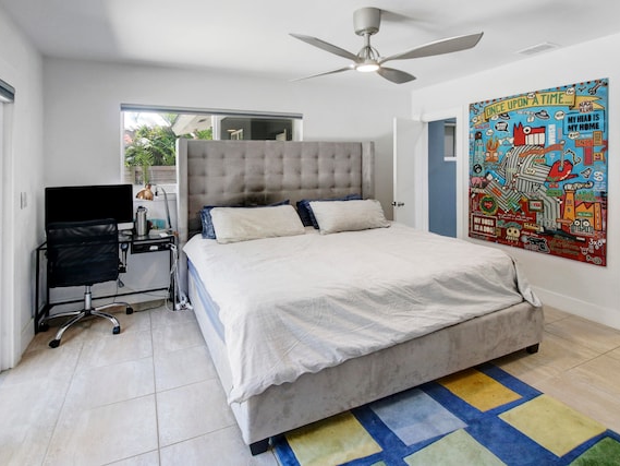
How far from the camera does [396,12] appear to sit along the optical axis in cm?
266

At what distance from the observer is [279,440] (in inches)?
76.4

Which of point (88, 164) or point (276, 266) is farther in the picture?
point (88, 164)

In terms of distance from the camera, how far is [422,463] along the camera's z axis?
178 centimetres

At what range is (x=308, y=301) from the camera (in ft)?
6.46

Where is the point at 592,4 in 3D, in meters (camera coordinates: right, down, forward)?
(1.87, -1.51, 2.59)

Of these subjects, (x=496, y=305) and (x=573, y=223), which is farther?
(x=573, y=223)

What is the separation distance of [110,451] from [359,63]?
276cm

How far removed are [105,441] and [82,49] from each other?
3085 millimetres

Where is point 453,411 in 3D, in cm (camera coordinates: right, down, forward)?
(79, 98, 215)

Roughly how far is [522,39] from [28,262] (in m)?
4.41

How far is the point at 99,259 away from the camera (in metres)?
3.29

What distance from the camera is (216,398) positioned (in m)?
2.32

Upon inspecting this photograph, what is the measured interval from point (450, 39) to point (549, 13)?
3.02ft

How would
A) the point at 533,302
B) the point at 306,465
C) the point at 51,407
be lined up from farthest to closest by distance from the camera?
the point at 533,302
the point at 51,407
the point at 306,465

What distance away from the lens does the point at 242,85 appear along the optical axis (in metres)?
4.28

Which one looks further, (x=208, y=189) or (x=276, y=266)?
(x=208, y=189)

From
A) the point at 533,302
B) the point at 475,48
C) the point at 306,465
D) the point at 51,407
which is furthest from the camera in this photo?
the point at 475,48

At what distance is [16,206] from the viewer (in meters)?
2.79

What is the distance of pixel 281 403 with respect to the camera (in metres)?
1.85

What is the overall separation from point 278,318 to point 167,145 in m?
2.97

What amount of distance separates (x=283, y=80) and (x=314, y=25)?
1588 mm

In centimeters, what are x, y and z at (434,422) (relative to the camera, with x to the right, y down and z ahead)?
(65, 100, 206)
